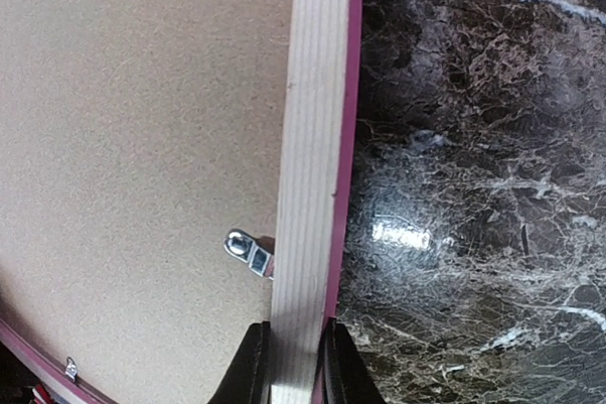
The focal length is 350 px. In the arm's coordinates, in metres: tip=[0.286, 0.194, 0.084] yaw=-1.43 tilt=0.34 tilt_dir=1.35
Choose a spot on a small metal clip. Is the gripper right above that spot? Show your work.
Small metal clip: at (70, 368)
Going straight down, the gripper lands at: (345, 227)
Error right in the picture ~ -0.154 m
Error up in the picture ~ -0.100 m
Picture right, in the arm's axes = (cos(yaw), sin(yaw)) = (cos(-1.43), sin(-1.43)) = (0.140, -0.990)
Picture up, in the arm's axes = (-sin(yaw), cos(yaw)) = (0.990, 0.140)
Move = error right * picture right + error up * picture up = -0.154 * (0.140, -0.990) + (-0.100) * (0.990, 0.140) = (-0.121, 0.138) m
New position = tip + move = (0.286, 0.194) + (-0.121, 0.138) = (0.165, 0.332) m
Distance to move = sqrt((-0.121)**2 + 0.138**2) = 0.184 m
Lined up (within 0.02 m)? 0.184 >= 0.02, so no
